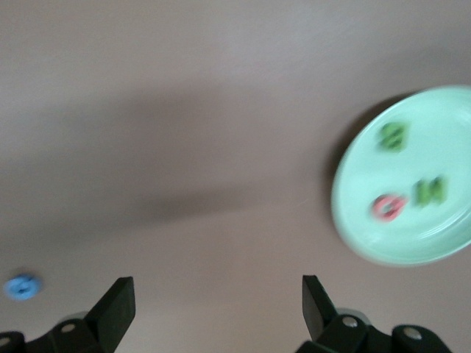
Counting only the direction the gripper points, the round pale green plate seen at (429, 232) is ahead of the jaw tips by 17 cm.
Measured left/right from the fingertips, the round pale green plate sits 24 cm right.
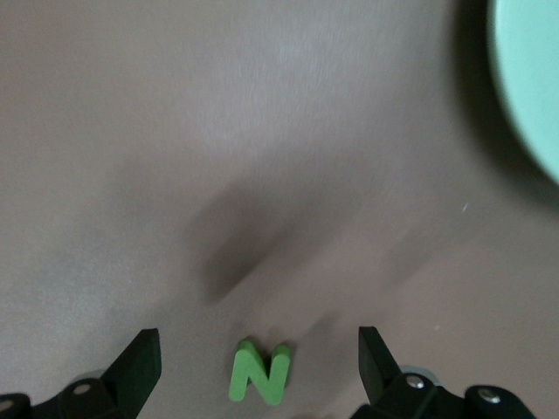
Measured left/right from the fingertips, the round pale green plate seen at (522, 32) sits 12 cm right.
